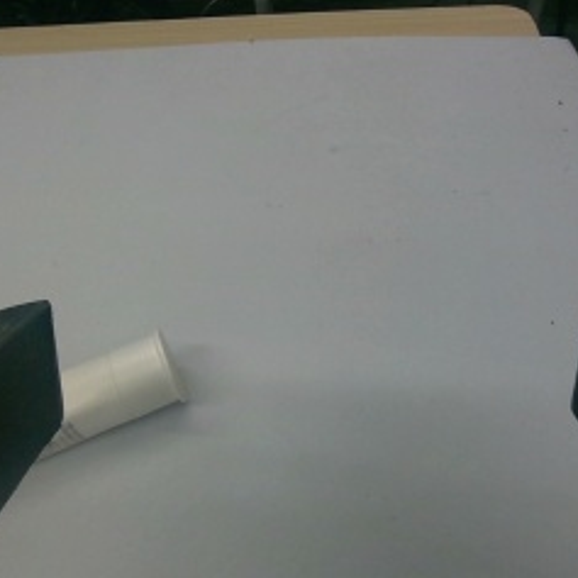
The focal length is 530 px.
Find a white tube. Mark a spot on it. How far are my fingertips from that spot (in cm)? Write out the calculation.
Where the fingertips would meet: at (306, 315), depth ~ 11.2 cm
White tube: at (120, 386), depth ~ 17.1 cm
Forward = object depth - fingertip depth = 17.1 - 11.2 = 5.9 cm
Right of the fingertips ~ -5.5 cm
Down from the fingertips ~ 2.6 cm
Total distance = sqrt(forward**2 + right**2 + down**2) = sqrt(5.9**2 + (-5.5)**2 + 2.6**2) = 8.5 cm
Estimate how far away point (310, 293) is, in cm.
21.5
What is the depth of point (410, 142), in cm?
27.3
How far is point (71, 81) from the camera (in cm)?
35.3
